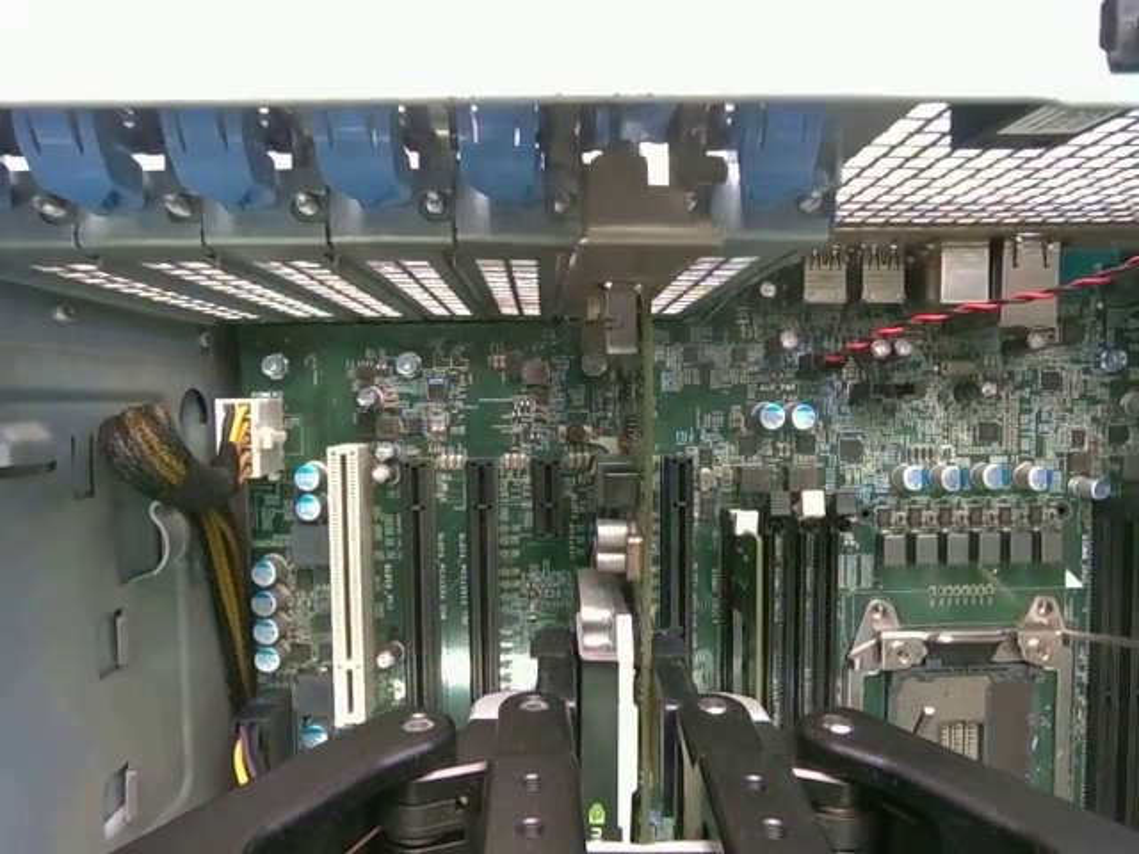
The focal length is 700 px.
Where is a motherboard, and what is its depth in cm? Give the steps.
Location: (867, 543)
Opposite edges: (251, 488), (1091, 547)
Size in the image = √((1091 - 251)² + (547 - 488)²) = 842 px
Physical size ≈ 27.4 cm
Depth = focal length · physical size / size in the image = 700 · 27.4 / 842 = 22.8 cm
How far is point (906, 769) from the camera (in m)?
0.088
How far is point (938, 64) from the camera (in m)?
0.072
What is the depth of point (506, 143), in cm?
9.8
